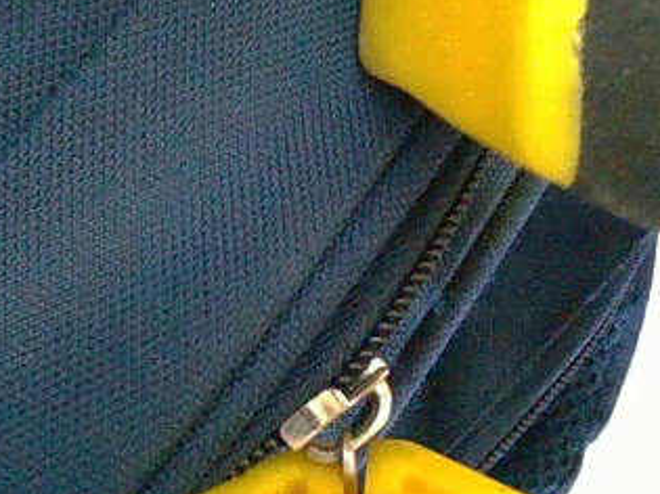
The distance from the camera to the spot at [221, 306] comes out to 87 millimeters.
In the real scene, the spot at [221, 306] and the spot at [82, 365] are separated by 15 millimeters, point to point.
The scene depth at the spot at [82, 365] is 82 millimeters.
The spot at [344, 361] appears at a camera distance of 95 millimeters.
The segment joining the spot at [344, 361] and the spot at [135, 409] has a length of 24 millimeters.
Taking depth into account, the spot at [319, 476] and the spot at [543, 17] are 50 millimeters apart.
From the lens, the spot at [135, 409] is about 86 millimeters away.
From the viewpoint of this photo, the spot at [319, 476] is 84 millimeters away.
